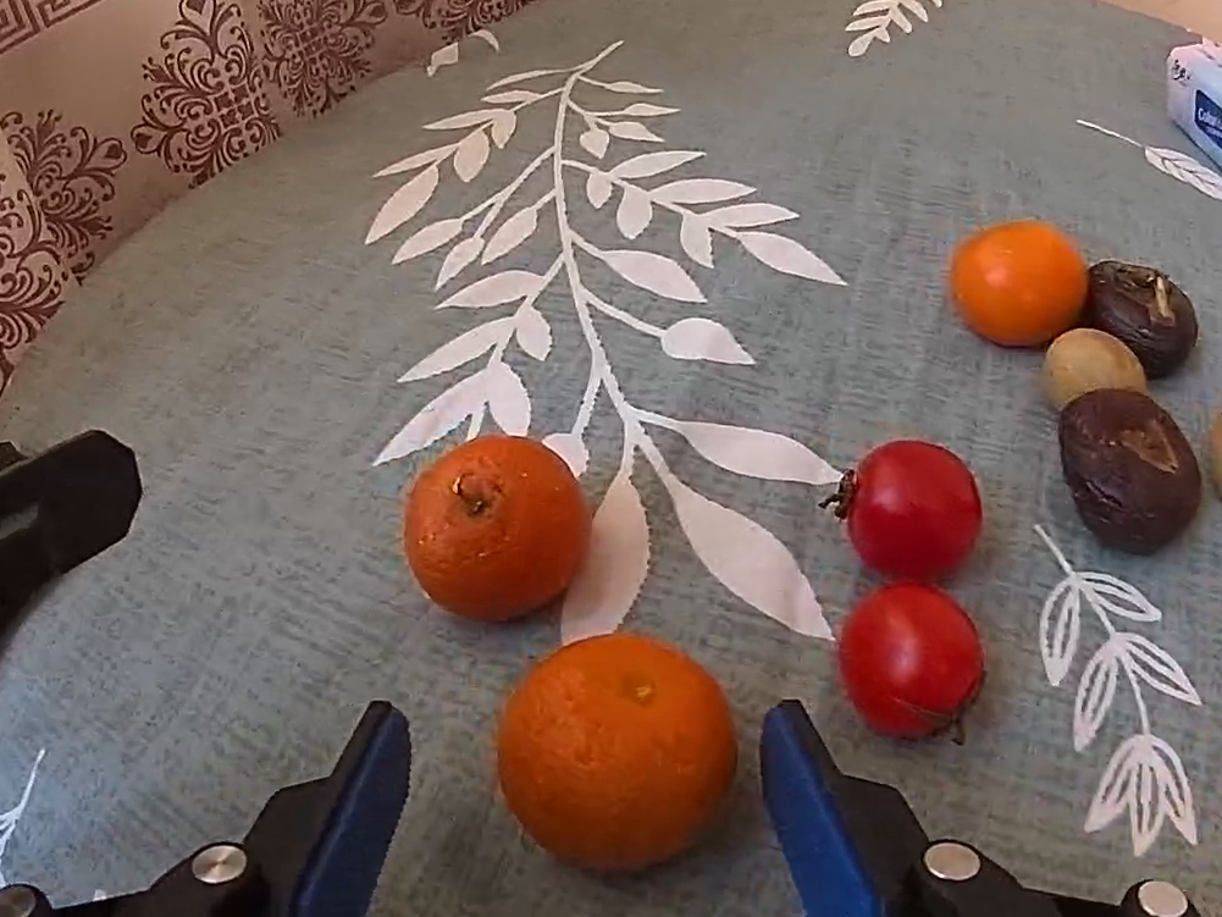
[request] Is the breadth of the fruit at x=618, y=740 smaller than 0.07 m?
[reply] yes
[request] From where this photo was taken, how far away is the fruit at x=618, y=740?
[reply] 10.6 cm from the camera.
